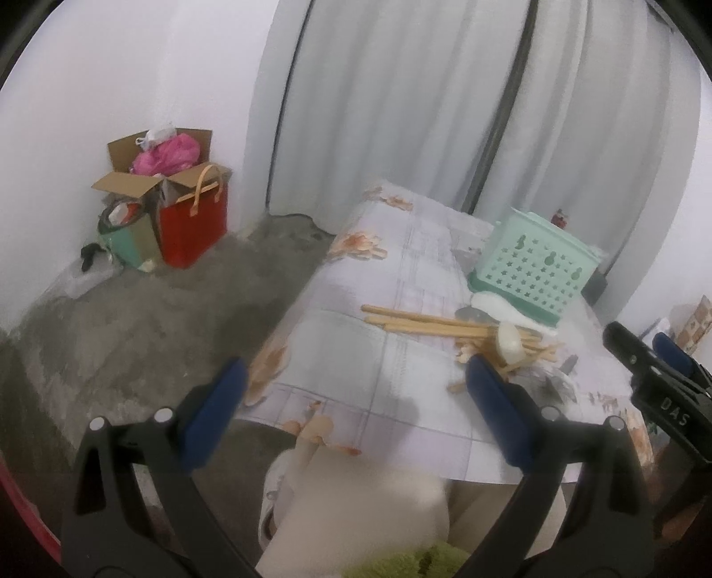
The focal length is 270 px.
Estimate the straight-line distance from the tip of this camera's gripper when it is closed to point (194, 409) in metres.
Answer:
0.082

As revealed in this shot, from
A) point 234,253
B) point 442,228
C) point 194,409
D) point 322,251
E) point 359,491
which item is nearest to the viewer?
point 194,409

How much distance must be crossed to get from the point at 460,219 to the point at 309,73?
991 mm

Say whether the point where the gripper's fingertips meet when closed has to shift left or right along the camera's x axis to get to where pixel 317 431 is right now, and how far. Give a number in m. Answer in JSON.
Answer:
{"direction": "left", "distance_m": 0.030}

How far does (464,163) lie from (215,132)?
1.113 m

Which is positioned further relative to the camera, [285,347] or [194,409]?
[285,347]

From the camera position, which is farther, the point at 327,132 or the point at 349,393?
the point at 327,132

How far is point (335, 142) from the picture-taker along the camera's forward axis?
46.34 inches

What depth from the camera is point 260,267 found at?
3.460ft

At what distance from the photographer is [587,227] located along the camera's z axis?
3.833 feet

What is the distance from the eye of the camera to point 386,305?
0.317 m

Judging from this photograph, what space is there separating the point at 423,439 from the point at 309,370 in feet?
0.371

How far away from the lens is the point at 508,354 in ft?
0.911

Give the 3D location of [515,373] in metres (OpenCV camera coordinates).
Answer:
(0.189, 0.109, 0.280)

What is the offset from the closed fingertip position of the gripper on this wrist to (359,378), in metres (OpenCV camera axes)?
(0.001, 0.048, 0.098)

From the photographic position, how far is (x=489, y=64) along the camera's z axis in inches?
31.80

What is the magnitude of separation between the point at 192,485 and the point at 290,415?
0.487ft

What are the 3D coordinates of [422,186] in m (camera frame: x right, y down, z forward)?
(0.297, -0.445, 1.185)

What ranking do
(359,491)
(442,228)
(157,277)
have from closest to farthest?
(359,491), (442,228), (157,277)

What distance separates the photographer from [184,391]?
576 millimetres

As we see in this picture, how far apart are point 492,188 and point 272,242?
1037 mm

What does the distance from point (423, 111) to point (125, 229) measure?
50.77 inches

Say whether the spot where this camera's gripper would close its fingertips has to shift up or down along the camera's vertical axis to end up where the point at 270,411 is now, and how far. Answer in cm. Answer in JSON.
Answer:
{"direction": "down", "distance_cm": 6.2}

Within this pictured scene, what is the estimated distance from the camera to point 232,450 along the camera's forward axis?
0.511 meters

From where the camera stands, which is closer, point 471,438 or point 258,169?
point 471,438

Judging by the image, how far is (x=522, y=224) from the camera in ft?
1.053

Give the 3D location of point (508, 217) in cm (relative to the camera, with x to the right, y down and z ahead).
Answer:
(20.5, -9.0, 32.7)
